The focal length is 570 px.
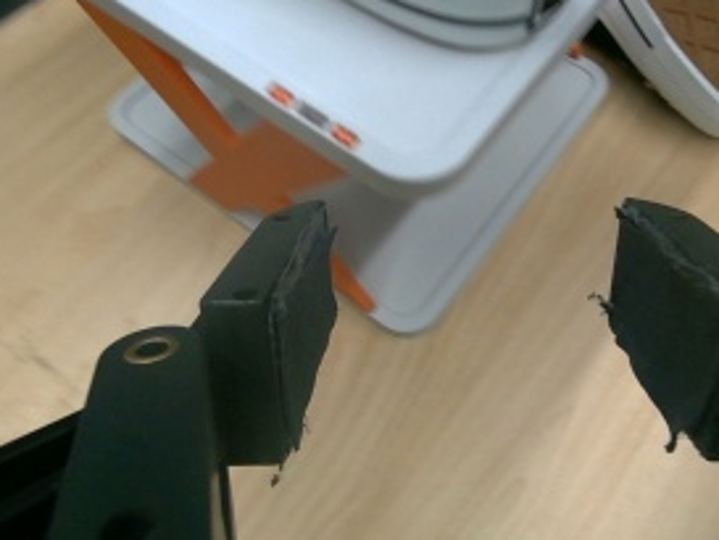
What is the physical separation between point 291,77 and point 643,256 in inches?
5.55

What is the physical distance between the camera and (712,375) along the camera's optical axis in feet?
0.242

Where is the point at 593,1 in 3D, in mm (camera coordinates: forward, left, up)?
(211, -91, 105)

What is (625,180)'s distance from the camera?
14.19 inches

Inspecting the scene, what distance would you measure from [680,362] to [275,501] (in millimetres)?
263

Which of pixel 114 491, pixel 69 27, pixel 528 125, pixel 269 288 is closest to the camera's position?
pixel 114 491

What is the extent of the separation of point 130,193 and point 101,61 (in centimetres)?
11.3

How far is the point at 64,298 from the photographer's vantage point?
1.172ft

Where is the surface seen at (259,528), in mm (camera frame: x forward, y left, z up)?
(301, 49, -131)

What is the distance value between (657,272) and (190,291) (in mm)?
303

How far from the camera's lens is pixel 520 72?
0.638 feet

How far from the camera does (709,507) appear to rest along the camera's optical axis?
0.930ft

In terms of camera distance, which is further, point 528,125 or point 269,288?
point 528,125

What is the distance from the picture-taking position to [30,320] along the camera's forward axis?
354 millimetres

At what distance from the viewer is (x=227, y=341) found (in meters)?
0.081

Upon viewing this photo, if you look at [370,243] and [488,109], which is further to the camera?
[370,243]

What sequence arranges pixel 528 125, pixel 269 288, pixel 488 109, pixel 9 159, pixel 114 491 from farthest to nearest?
pixel 9 159 → pixel 528 125 → pixel 488 109 → pixel 269 288 → pixel 114 491

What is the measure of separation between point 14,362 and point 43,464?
0.310 meters

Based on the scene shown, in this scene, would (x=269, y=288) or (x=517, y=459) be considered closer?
(x=269, y=288)

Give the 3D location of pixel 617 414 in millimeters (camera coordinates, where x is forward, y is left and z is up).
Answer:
(305, -144, -81)

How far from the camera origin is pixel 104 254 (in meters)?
0.367

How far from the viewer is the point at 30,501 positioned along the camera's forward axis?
0.072 metres

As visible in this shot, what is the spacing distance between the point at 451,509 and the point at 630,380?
124 mm
